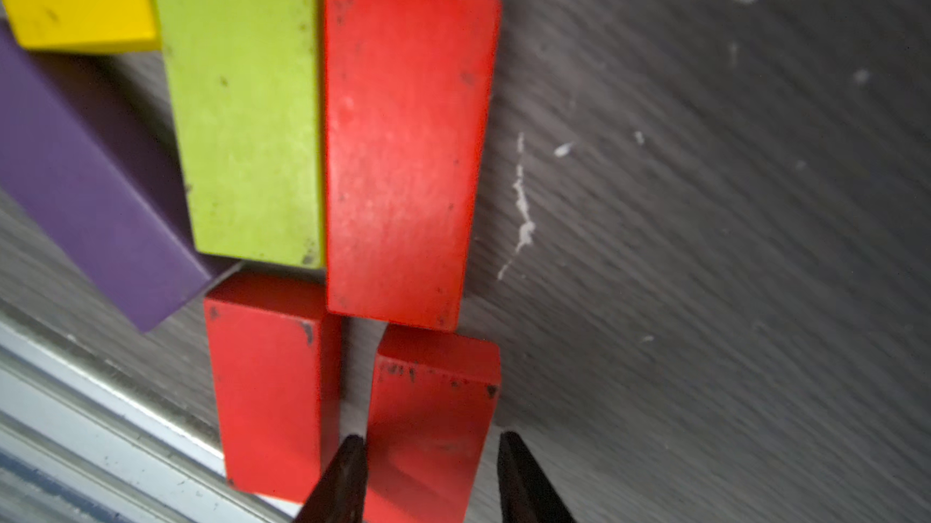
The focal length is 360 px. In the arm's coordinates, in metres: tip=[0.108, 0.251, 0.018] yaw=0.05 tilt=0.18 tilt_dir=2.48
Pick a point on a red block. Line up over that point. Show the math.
Red block: pixel (432, 387)
Spot straight below the gripper: (442, 449)
Offset right in the picture ≈ -0.002 m
Offset up in the picture ≈ 0.022 m
Picture right, in the arm's axes = (cos(yaw), sin(yaw)) = (cos(0.05), sin(0.05)) = (0.999, 0.050)
Picture up, in the arm's axes = (-sin(yaw), cos(yaw)) = (-0.050, 0.999)
Move = offset right × picture right + offset up × picture up = -0.002 × (0.999, 0.050) + 0.022 × (-0.050, 0.999) = (-0.003, 0.022) m
New position = tip + move = (0.108, 0.251) + (-0.003, 0.022) = (0.105, 0.273) m
Length of the move = √((-0.003)² + 0.022²) = 0.022 m
Lined up to begin with (within 0.02 m)? 0.022 ≥ 0.02, so no
